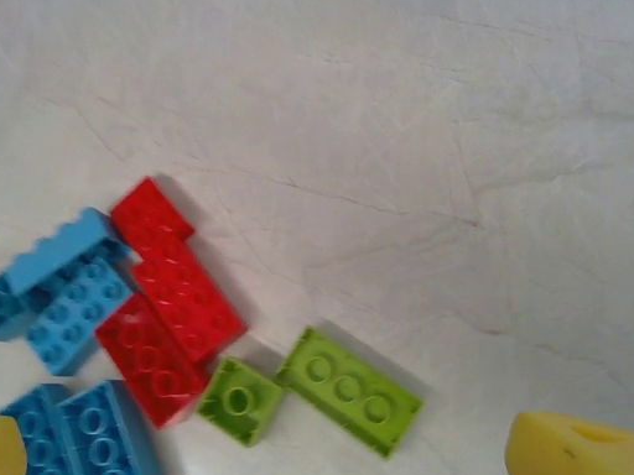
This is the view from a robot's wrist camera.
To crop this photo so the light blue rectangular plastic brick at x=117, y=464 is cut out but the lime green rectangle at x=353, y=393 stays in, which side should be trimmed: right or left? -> left
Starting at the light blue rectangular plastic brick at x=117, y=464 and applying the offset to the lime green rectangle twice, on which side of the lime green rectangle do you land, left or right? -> right
